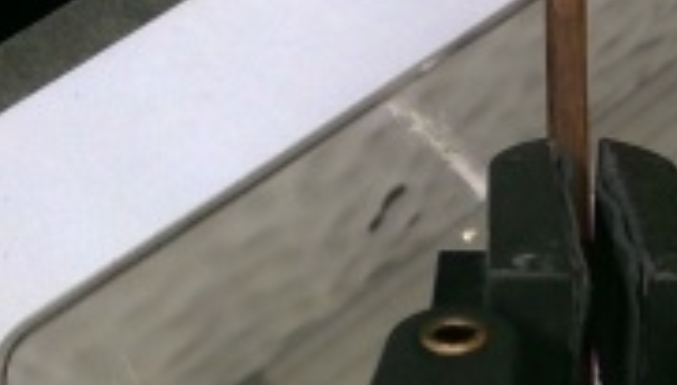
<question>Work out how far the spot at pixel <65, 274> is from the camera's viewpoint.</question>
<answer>28.9 cm</answer>
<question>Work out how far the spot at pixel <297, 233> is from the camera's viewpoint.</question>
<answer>21.9 cm</answer>
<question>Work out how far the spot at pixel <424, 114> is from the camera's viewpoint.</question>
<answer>21.3 cm</answer>
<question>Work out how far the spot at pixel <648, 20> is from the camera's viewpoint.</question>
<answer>24.3 cm</answer>
